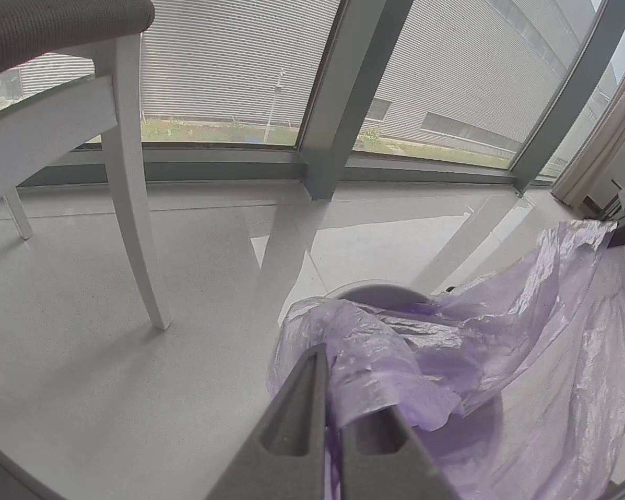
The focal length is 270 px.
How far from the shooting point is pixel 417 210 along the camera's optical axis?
865 millimetres

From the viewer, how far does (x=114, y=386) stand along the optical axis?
33.4 cm

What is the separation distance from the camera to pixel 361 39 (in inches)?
17.69

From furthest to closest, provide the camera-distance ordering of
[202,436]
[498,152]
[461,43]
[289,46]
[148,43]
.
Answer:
1. [498,152]
2. [461,43]
3. [289,46]
4. [148,43]
5. [202,436]

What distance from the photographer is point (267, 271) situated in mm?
552

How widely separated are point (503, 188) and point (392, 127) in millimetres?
943

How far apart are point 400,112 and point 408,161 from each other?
0.688ft

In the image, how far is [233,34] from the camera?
0.469m

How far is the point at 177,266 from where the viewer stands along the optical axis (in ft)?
1.622

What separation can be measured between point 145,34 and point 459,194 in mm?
1201

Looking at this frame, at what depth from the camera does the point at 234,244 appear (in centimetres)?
56.7

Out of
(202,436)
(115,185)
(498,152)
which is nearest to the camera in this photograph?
(115,185)

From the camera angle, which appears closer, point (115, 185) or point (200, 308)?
point (115, 185)

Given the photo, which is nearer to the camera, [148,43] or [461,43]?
[148,43]

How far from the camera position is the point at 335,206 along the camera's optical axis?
2.460 feet

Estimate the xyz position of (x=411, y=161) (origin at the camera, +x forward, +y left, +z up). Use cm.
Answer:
(96.6, -38.4, 33.8)

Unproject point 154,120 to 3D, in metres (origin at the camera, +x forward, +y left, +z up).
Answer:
(0.554, 0.390, 0.300)

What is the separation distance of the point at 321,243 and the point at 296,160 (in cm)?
26.1

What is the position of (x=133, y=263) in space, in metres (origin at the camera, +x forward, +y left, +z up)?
(0.289, 0.209, -0.022)

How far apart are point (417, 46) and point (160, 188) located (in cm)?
81.9

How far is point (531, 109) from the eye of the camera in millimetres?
1020

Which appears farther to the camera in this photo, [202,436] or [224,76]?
[224,76]

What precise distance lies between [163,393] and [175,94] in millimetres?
603
